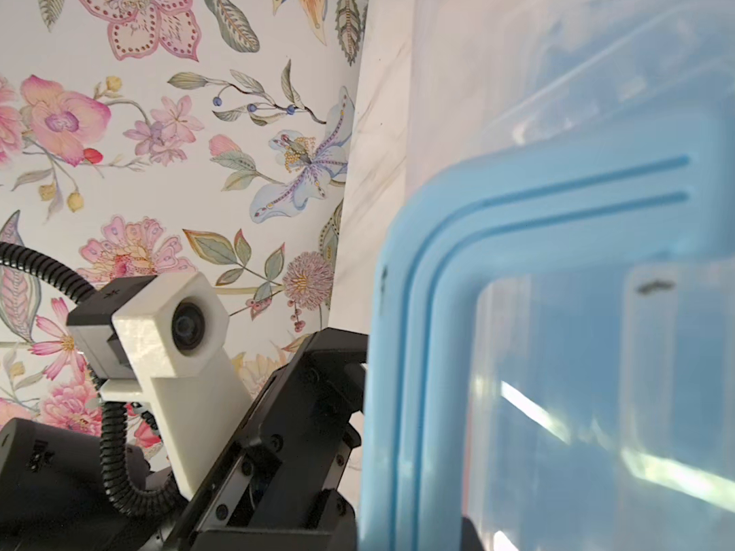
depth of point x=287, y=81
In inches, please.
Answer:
28 inches
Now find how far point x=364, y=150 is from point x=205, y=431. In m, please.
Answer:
0.50 metres
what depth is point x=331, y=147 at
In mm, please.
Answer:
757 millimetres
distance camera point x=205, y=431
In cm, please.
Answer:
20 centimetres
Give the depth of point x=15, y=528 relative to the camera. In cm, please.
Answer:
20 centimetres
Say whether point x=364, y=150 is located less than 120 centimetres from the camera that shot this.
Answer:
Yes
